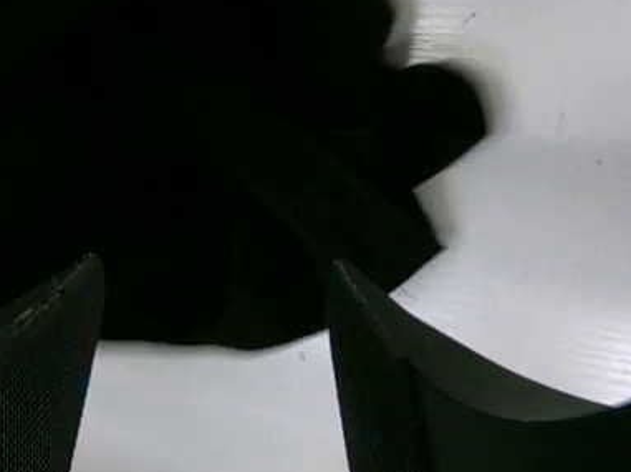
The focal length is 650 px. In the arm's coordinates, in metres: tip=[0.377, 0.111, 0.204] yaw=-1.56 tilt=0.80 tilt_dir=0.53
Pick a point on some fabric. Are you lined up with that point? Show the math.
Fabric: at (151, 85)
Spot straight below the gripper: (403, 159)
Error right in the picture ~ -0.129 m
Error up in the picture ~ 0.032 m
Picture right, in the arm's axes = (cos(yaw), sin(yaw)) = (cos(-1.56), sin(-1.56)) = (0.011, -1.000)
Picture up, in the arm's axes = (-sin(yaw), cos(yaw)) = (1.000, 0.011)
Move = error right * picture right + error up * picture up = -0.129 * (0.011, -1.000) + 0.032 * (1.000, 0.011) = (0.031, 0.129) m
Goal = tip + move = (0.377, 0.111) + (0.031, 0.129) = (0.408, 0.240) m
Length of the move = sqrt(0.031**2 + 0.129**2) = 0.133 m
Lined up (within 0.02 m)? 0.133 >= 0.02, so no
